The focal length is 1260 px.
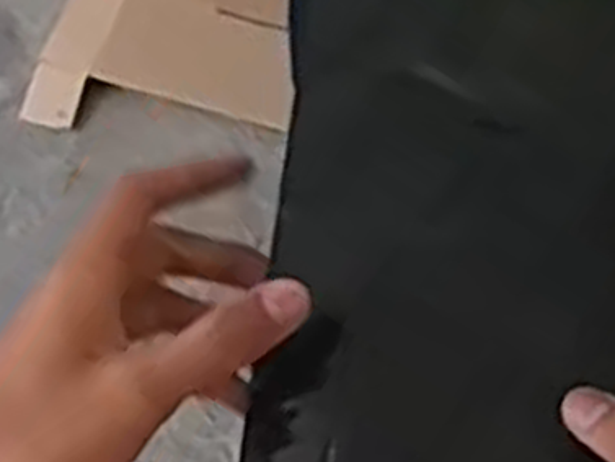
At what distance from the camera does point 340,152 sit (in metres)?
0.49

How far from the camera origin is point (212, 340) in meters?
0.42

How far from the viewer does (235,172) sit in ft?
1.62

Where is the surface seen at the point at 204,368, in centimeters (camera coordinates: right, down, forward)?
(-3.3, 4.5, 41.7)

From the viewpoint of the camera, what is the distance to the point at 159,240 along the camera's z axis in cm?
48.2

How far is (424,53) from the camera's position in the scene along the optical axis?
1.605ft

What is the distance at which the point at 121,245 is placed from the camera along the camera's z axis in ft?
1.48

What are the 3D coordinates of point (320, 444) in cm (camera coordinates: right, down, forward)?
(0.5, 7.6, 44.7)

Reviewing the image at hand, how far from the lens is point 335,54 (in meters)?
0.49

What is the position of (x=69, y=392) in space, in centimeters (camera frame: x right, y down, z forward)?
(-7.5, 5.1, 40.3)

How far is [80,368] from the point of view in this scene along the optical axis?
41.2cm

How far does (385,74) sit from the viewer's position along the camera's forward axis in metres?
0.49
